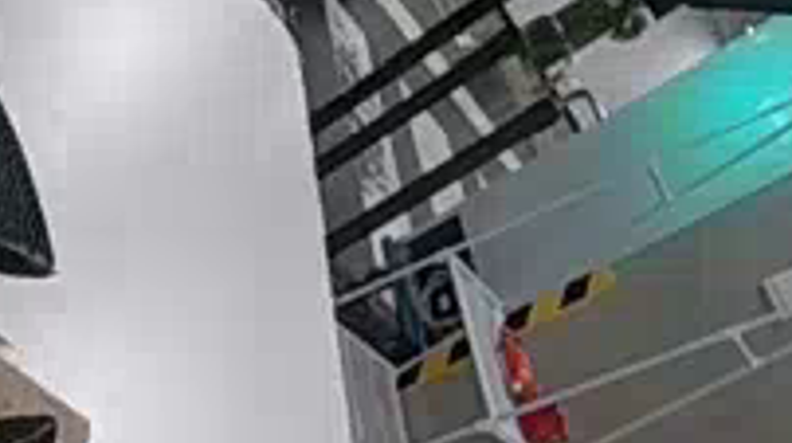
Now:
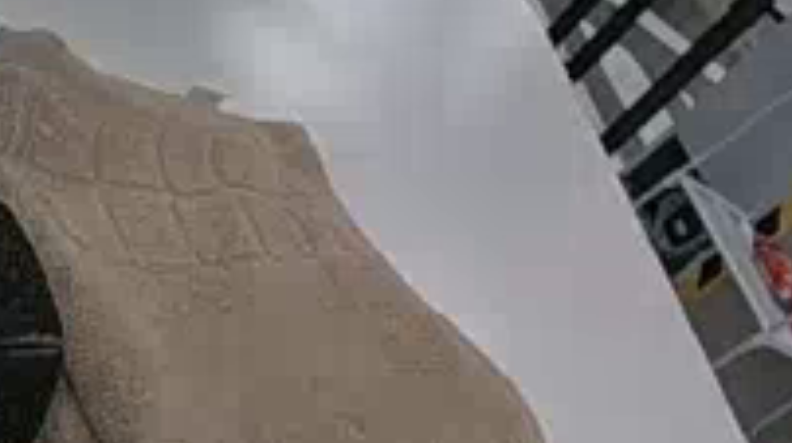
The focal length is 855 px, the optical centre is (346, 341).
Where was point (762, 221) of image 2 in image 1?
[514, 315]
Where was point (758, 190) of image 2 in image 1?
[520, 281]
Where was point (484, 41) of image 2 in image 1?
[223, 65]
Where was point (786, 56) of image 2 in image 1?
[563, 167]
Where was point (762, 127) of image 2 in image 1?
[531, 228]
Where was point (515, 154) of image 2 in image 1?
[209, 192]
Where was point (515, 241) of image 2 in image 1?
[165, 287]
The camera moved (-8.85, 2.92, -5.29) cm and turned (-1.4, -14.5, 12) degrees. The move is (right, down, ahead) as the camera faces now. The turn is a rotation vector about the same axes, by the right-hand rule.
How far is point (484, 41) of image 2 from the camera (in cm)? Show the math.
Match in image 1: (223, 65)
Lens distortion: small
Without the rotation = (223, 65) rotated by (1.4, 14.5, -12) degrees = (382, 54)
Disparity in x = 382 - 484 = -102 px
Pixels from centre = 382 - 346 = 36 px
Depth = (focal length · move right - pixels from centre · move ahead) / disparity = (855 · (-8.85) - 36 · (-5.29)) / (-102) = (-7566.75 - (-190.44)) / (-102) = -7376.31 / (-102) = 72.3 cm
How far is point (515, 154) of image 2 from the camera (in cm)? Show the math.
Match in image 1: (209, 192)
Lens distortion: small
Without the rotation = (209, 192) rotated by (1.4, 14.5, -12) degrees = (395, 181)
Disparity in x = 395 - 515 = -120 px
Pixels from centre = 395 - 346 = 49 px
Depth = (focal length · move right - pixels from centre · move ahead) / disparity = (855 · (-8.85) - 49 · (-5.29)) / (-120) = (-7566.75 - (-259.21)) / (-120) = -7307.54 / (-120) = 60.9 cm
